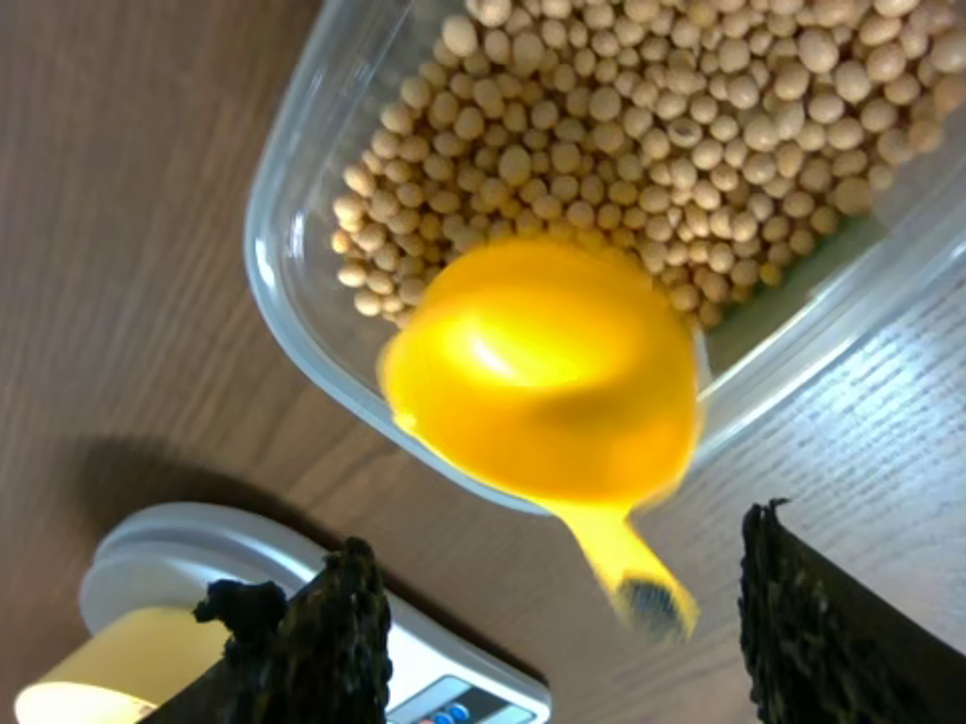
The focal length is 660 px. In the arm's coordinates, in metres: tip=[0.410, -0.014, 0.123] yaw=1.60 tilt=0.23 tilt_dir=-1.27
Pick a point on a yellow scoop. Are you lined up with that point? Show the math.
Yellow scoop: at (536, 373)
Going straight down, the gripper lands at: (595, 407)
Offset right in the picture: about -0.013 m
Offset up in the picture: about 0.006 m
Picture right, in the arm's axes = (cos(yaw), sin(yaw)) = (cos(1.60), sin(1.60)) = (-0.029, 1.000)
Picture up, in the arm's axes = (-sin(yaw), cos(yaw)) = (-1.000, -0.029)
Move = offset right * picture right + offset up * picture up = -0.013 * (-0.029, 1.000) + 0.006 * (-1.000, -0.029) = (-0.006, -0.013) m
Goal = tip + move = (0.410, -0.014) + (-0.006, -0.013) = (0.404, -0.027) m
Length of the move = sqrt((-0.006)^2 + (-0.013)^2) = 0.014 m
Lined up (within 0.02 m)? 0.014 < 0.02, so yes
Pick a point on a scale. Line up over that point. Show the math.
Scale: at (188, 544)
Going straight down, the gripper lands at: (595, 407)
Offset right in the picture: about -0.180 m
Offset up in the picture: about -0.127 m
Picture right, in the arm's axes = (cos(yaw), sin(yaw)) = (cos(1.60), sin(1.60)) = (-0.029, 1.000)
Picture up, in the arm's axes = (-sin(yaw), cos(yaw)) = (-1.000, -0.029)
Move = offset right * picture right + offset up * picture up = -0.180 * (-0.029, 1.000) + (-0.127) * (-1.000, -0.029) = (0.132, -0.176) m
Goal = tip + move = (0.410, -0.014) + (0.132, -0.176) = (0.542, -0.190) m
Length of the move = sqrt(0.132^2 + (-0.176)^2) = 0.220 m
Lined up before the move (within 0.02 m)? 0.220 >= 0.02, so no
